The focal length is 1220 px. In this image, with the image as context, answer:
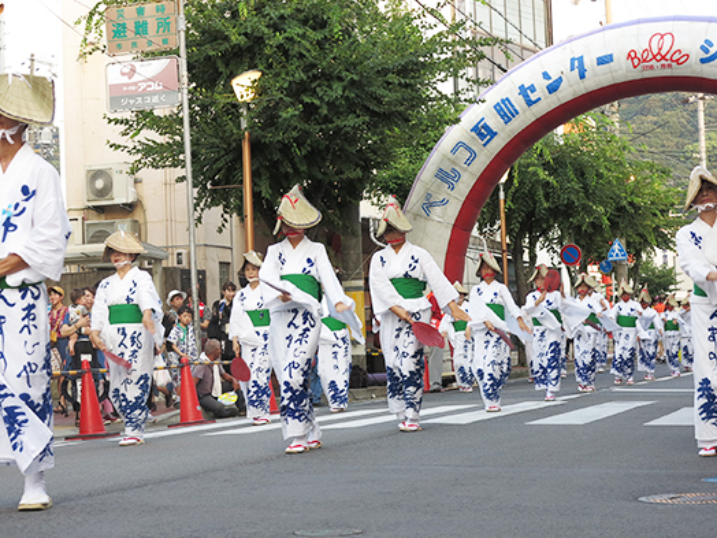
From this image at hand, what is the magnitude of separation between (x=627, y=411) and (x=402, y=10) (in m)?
11.3

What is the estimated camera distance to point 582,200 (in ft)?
99.3

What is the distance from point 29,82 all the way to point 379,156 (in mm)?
14465

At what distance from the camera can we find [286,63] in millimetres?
19861

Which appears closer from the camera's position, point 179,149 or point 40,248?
point 40,248

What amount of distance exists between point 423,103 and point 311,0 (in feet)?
8.25

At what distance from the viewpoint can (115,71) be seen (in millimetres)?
18460

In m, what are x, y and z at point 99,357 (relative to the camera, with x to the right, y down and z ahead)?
(-3.45, 1.18, 16.32)

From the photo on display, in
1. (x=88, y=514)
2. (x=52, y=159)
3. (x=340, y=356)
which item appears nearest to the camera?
(x=88, y=514)

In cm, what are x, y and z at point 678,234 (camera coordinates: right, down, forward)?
(235, -25, 892)

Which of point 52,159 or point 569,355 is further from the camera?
point 52,159

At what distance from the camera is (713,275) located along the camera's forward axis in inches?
331

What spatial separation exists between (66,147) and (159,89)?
1340cm

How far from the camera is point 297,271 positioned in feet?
32.6

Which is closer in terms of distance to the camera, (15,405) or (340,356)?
(15,405)

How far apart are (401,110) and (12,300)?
1418cm

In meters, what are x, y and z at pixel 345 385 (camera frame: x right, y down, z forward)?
(-0.16, 1.40, 14.64)

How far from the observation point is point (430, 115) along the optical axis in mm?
21001

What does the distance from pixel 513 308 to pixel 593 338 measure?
5026mm

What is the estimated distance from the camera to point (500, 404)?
14.9m

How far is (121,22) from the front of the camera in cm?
1967

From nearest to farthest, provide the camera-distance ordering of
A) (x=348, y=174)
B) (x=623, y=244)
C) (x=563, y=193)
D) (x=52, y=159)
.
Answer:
(x=348, y=174) < (x=563, y=193) < (x=623, y=244) < (x=52, y=159)

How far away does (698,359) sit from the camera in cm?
877
